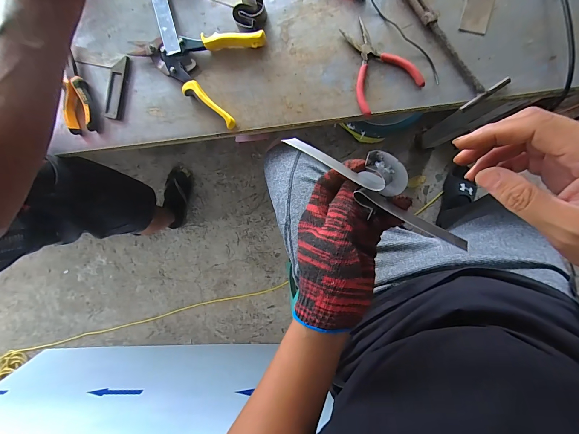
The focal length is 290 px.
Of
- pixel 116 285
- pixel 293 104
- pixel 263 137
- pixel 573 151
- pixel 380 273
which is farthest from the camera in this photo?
pixel 116 285

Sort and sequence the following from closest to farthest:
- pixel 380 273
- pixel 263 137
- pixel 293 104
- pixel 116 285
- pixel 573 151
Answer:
pixel 573 151 → pixel 380 273 → pixel 293 104 → pixel 263 137 → pixel 116 285

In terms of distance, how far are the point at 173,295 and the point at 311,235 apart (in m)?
1.270

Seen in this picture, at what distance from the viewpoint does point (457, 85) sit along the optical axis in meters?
0.455

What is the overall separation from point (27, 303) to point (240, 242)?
1147mm

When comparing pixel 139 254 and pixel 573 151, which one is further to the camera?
pixel 139 254

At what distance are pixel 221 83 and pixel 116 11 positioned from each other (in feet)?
0.782

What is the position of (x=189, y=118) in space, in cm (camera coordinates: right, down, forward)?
(-17.6, -17.4, 51.8)

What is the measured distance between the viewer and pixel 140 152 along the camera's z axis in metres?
1.307

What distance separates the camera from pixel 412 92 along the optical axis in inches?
18.52

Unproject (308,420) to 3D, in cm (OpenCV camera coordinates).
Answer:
(1.9, 20.9, 30.1)

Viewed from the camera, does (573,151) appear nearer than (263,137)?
Yes

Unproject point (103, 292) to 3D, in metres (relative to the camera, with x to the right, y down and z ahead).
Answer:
(-0.886, 0.359, 1.402)

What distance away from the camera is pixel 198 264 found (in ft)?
4.322

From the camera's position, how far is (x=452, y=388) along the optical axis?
27.5cm

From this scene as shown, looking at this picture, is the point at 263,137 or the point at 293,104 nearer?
the point at 293,104

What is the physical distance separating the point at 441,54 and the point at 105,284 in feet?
5.157

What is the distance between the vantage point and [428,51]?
1.492ft

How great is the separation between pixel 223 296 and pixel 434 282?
1068 millimetres

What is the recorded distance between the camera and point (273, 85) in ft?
1.618

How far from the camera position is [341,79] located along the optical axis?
1.570ft

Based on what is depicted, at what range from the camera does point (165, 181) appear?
1.340m

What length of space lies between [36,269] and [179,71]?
1468mm
